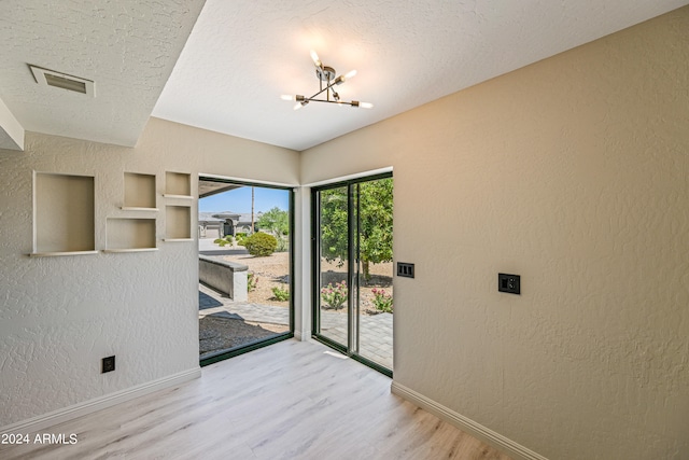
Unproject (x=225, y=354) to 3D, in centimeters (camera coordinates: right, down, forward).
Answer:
(-129, 135, 294)

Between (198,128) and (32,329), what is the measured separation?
199 cm

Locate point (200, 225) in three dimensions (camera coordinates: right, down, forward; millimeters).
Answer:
(-1450, -43, 2748)

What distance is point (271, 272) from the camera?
3424 mm

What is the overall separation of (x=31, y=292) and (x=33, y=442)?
3.25 feet

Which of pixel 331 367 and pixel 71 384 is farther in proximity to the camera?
pixel 331 367

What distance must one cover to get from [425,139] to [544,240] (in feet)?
3.62

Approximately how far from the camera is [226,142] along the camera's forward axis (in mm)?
2834

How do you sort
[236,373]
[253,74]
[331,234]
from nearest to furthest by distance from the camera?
[253,74]
[236,373]
[331,234]

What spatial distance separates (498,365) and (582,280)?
0.74m

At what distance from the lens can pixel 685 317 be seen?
4.04 ft

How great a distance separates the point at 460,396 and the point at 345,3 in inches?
97.7

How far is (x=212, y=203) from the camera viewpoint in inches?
112

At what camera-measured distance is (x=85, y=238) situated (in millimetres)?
2178

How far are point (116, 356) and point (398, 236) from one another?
8.31ft

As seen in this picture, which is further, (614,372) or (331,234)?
(331,234)

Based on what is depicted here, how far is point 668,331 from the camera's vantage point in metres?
1.27

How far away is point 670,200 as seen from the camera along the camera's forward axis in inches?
49.6

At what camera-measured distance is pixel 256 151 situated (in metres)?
3.07

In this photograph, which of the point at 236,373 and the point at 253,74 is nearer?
the point at 253,74

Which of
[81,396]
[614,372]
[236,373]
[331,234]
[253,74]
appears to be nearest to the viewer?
[614,372]

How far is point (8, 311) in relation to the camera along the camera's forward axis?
1.86 metres

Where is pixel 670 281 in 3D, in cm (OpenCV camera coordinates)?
(151, 24, 126)
